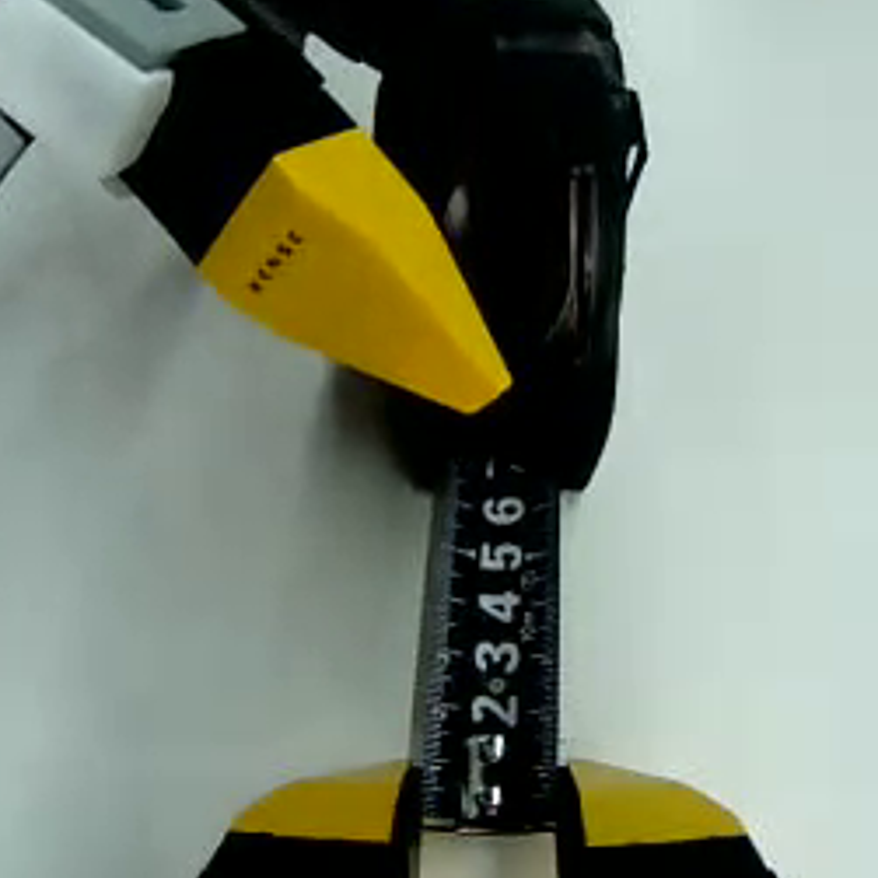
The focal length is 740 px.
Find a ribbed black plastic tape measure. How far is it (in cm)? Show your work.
Position in the image: (491, 571)
Edges: (425, 645), (557, 645)
Apparent span = 557 - 425 = 132 px
Physical span ≈ 2.3 cm
Depth = focal length · physical span / apparent span = 740 · 2.3 / 132 = 12.9 cm
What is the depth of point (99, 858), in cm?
11.8
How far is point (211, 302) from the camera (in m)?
0.20
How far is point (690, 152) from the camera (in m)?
0.23
